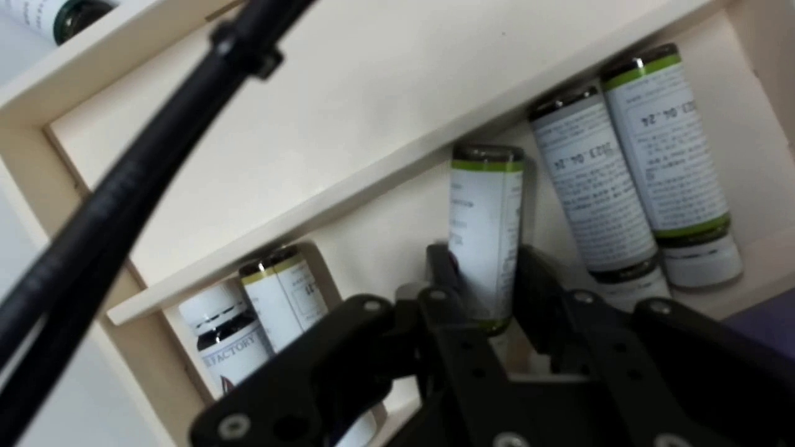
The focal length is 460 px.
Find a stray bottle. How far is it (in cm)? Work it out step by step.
Pixel: (647, 87)
Opposite edges: (636, 55), (712, 284)
Span in the image = √((712 − 636)² + (284 − 55)²) = 241 px
Actual span ≈ 8.4 cm
Depth = focal length × actual span ÷ span in the image = 460 × 8.4 ÷ 241 = 16.0 cm
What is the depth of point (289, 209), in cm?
17.9
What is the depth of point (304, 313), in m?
0.161
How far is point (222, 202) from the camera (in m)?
0.181
